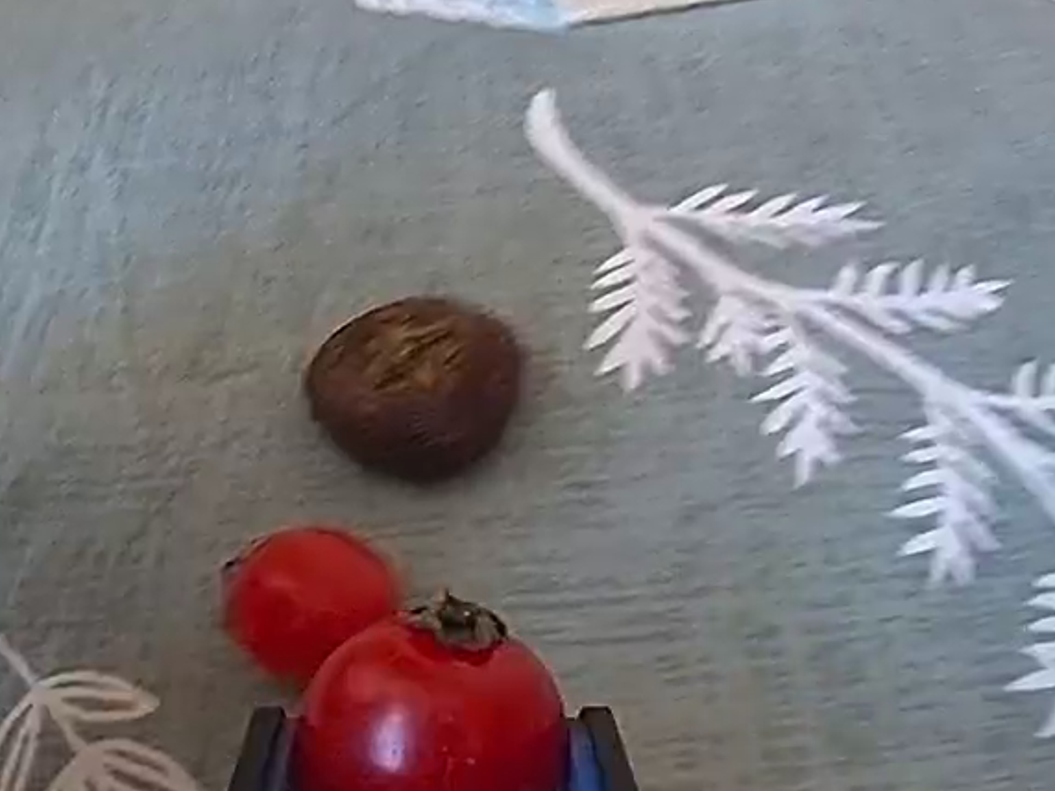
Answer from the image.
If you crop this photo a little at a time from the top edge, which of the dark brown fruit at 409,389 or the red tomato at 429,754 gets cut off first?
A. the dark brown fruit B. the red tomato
A.
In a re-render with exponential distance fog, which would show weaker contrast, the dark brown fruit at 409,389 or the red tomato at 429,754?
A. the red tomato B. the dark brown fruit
B.
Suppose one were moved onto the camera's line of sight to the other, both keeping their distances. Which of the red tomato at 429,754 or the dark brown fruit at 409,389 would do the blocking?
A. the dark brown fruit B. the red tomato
B.
